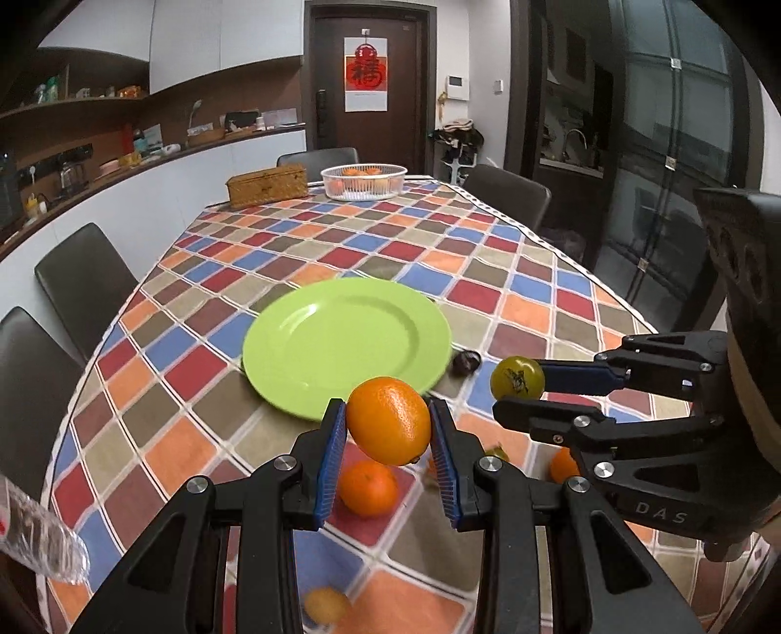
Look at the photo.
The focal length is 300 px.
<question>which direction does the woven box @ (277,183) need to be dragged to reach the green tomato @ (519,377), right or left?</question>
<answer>Right</answer>
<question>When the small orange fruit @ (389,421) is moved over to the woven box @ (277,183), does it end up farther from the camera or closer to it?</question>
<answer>Farther</answer>
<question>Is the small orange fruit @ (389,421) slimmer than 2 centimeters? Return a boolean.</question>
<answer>False</answer>
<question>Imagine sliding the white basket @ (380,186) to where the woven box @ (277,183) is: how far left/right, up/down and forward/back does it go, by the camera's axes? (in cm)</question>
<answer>Left 30.8 centimeters, then up 3.0 centimeters, then back 0.2 centimeters</answer>
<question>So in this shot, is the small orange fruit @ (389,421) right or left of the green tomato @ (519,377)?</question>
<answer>Left</answer>
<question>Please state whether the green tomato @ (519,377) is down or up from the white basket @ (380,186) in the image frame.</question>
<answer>Down</answer>
